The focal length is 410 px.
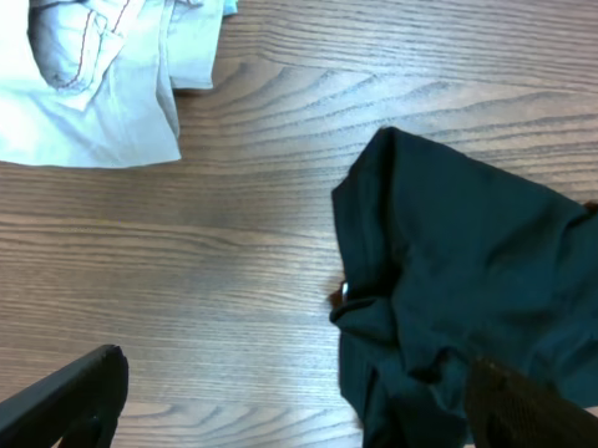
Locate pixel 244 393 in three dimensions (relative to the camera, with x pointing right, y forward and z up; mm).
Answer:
(-47, 352, -148)

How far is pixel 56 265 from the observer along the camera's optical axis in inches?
12.43

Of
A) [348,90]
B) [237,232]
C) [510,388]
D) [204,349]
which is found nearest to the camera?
[510,388]

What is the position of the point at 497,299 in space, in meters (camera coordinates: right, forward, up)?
(0.165, 0.334, -0.062)

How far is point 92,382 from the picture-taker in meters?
0.080

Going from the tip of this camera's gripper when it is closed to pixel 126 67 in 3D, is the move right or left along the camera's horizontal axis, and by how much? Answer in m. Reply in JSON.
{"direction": "left", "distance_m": 0.093}

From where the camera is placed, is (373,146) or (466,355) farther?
(466,355)

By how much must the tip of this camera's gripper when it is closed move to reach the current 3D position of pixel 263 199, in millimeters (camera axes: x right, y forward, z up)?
(-26, 216, 53)

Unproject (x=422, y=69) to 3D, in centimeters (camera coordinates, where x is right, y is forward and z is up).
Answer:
(9.0, 29.4, 11.3)

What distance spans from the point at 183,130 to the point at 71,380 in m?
0.247

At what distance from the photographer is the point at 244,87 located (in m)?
0.290

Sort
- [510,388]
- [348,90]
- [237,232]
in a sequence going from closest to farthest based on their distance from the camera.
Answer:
[510,388]
[348,90]
[237,232]

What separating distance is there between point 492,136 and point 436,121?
0.151 ft

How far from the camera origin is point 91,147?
25.0 centimetres

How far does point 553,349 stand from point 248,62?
1.126ft

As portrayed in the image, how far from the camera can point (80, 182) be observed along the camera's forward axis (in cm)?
30.1

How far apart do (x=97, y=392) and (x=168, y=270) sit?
247mm

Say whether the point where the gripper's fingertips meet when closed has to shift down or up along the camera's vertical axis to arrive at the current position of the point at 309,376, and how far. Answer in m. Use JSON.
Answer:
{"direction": "down", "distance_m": 0.099}

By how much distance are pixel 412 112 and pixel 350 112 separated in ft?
0.154

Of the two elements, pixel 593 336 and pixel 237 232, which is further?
pixel 593 336

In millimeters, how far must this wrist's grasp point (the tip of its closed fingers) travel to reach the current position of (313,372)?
273

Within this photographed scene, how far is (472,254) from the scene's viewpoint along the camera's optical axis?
12.67 inches

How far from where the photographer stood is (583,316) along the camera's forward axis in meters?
0.336

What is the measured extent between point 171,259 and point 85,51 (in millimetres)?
161

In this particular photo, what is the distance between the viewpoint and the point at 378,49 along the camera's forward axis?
0.947 ft

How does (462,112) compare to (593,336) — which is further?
(593,336)

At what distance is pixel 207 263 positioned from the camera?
12.65 inches
